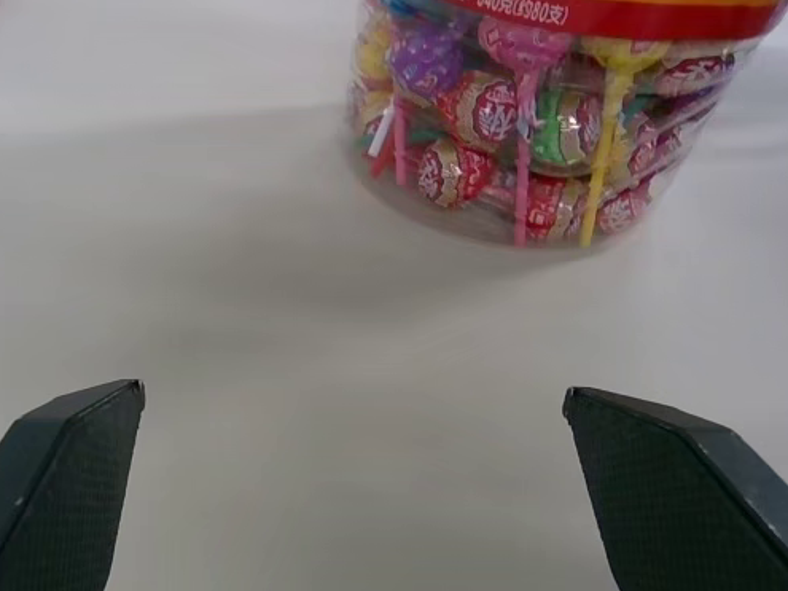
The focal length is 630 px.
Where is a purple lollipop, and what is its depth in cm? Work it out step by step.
Location: (425, 56)
Edge pixels: (425, 23), (425, 102)
Size in the image = 102 - 23 = 79 px
Actual size ≈ 2.3 cm
Depth = focal length · actual size / size in the image = 630 · 2.3 / 79 = 18.3 cm
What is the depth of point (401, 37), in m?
0.193
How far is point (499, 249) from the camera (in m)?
0.223
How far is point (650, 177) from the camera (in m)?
0.199
